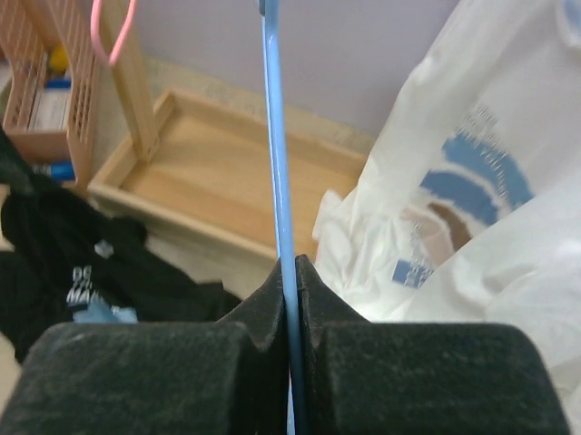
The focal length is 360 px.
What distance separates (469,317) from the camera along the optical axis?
1.159 feet

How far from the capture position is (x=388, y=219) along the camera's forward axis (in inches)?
21.33

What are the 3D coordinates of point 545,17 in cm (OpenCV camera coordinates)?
(23.4, -19.3, 33.2)

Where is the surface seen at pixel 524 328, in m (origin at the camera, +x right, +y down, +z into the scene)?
(0.189, 0.088, 0.293)

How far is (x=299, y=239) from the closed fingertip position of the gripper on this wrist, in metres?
0.42

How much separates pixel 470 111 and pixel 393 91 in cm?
21.1

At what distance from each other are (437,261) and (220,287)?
0.29 m

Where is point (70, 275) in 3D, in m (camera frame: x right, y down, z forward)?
(-0.272, 0.064, 0.424)

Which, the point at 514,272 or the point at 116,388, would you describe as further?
the point at 514,272

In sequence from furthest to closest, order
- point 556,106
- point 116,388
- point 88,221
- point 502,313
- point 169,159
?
point 169,159 → point 88,221 → point 556,106 → point 502,313 → point 116,388

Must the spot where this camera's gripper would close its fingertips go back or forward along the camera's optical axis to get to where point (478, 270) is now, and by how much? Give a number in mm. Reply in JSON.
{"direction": "forward", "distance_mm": 196}

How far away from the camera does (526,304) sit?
0.946 ft

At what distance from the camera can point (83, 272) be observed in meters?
0.42

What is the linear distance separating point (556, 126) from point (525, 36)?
0.11 metres

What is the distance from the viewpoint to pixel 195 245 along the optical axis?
54.6 cm

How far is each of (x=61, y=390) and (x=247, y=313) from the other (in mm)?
56

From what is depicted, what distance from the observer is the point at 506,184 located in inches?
15.03

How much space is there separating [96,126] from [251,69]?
297 millimetres

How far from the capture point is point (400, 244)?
0.51 m

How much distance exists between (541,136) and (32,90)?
71.7 cm

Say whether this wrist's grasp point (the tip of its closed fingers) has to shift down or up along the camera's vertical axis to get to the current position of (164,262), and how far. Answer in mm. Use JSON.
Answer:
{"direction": "down", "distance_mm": 31}

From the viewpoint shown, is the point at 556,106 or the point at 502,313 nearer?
the point at 502,313

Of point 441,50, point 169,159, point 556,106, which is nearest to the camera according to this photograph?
point 556,106

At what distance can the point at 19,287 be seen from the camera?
45.2cm

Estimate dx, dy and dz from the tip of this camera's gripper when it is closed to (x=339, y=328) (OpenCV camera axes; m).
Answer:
(0.005, -0.005, -0.115)

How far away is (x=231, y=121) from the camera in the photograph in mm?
626

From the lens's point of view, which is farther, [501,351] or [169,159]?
[169,159]
